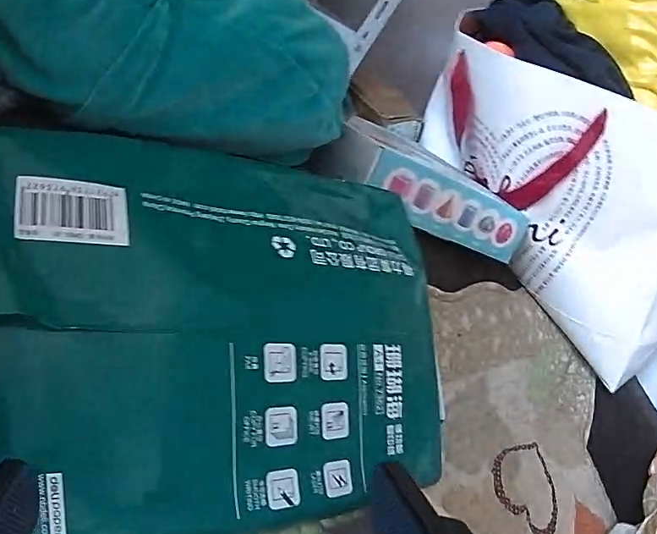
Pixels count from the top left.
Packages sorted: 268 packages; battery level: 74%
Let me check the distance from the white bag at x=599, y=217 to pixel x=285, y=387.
414 mm

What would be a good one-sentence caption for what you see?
A green package with white printing lies among a white bag, a light blue box and some fabric.

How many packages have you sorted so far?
268 packages

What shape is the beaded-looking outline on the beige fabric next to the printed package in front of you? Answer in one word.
Heart

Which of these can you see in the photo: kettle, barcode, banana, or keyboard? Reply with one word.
Barcode

